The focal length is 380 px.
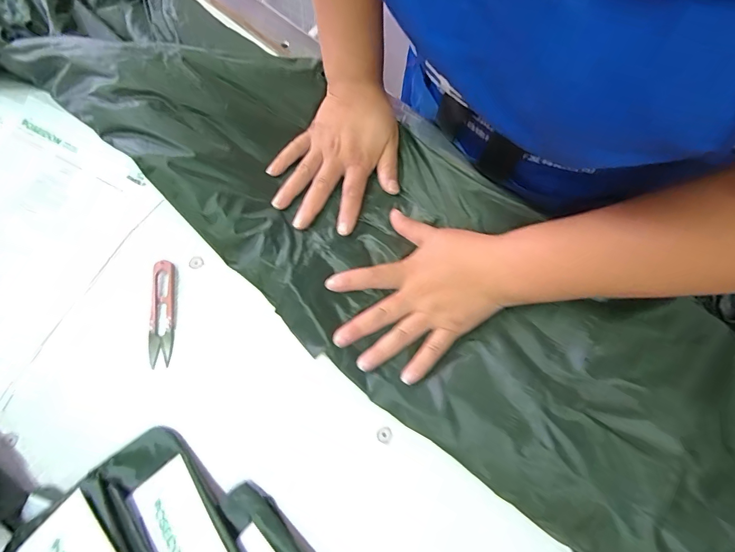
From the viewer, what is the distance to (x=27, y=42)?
392 mm

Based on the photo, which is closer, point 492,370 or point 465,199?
point 492,370

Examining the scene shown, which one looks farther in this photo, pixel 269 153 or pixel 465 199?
pixel 269 153

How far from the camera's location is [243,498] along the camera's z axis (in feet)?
1.040

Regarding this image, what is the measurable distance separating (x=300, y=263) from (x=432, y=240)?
124 mm

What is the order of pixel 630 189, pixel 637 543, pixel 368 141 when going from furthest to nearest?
pixel 368 141, pixel 630 189, pixel 637 543

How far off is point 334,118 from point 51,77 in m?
0.293

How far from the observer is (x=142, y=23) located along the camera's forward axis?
1.564ft

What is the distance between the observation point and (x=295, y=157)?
404mm

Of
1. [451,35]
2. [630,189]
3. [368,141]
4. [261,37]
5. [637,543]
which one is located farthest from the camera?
[261,37]

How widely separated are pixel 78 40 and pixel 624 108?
50.6 cm

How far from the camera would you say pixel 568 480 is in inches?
10.77

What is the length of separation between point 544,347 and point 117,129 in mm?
444

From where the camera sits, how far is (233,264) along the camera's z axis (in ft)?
1.196

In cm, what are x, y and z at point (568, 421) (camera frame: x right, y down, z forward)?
(15.2, 11.0, 29.1)

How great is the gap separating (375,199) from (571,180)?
0.179 metres

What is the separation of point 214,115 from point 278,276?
0.180 m

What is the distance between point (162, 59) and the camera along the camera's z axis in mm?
382

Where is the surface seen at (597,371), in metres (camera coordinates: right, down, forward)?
(0.182, 0.075, 0.303)

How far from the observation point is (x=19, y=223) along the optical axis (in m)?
0.407

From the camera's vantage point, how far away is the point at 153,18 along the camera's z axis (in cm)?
43.7

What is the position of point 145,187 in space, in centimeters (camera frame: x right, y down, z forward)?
(-23.7, -9.5, 41.2)

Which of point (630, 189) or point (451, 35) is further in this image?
point (630, 189)
